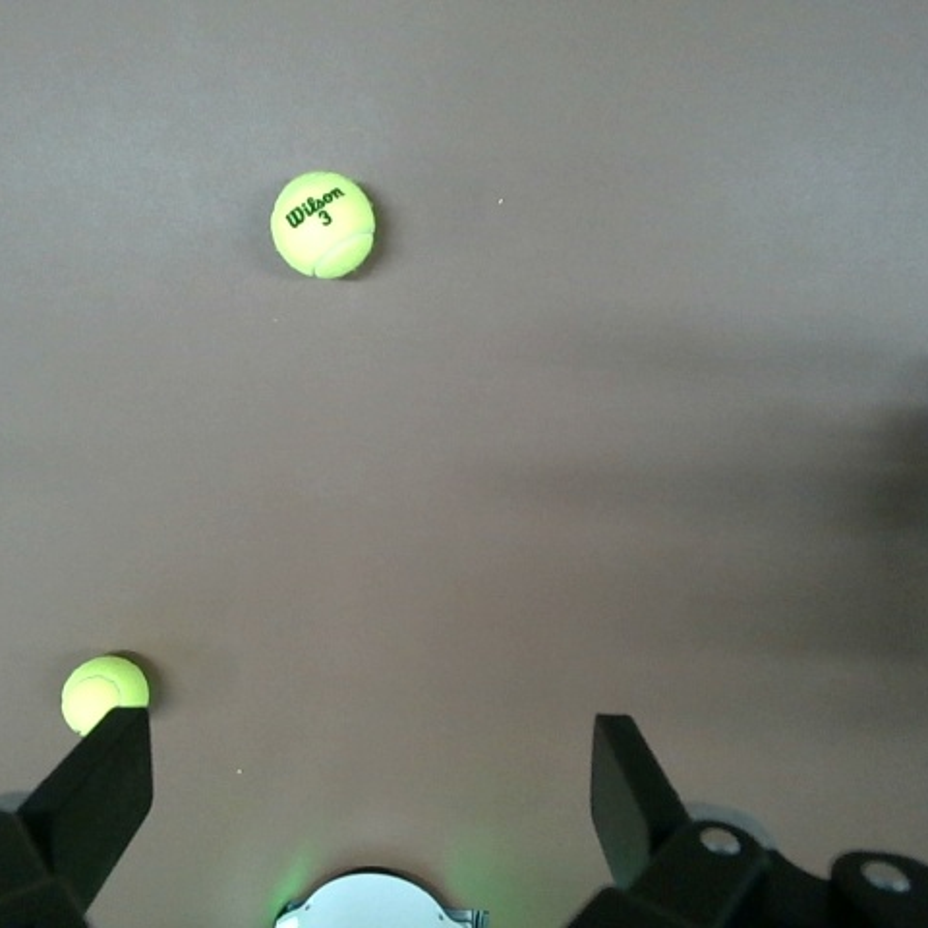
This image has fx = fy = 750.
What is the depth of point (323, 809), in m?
0.683
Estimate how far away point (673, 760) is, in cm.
65.3
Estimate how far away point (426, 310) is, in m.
0.552
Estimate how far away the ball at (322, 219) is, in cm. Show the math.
Actual size ≈ 6.6 cm
Endpoints: (322, 173), (322, 277)
Size in the image = 277 - 173 = 104 px
Depth = focal length × actual size / size in the image = 750 × 6.6 / 104 = 47.6 cm
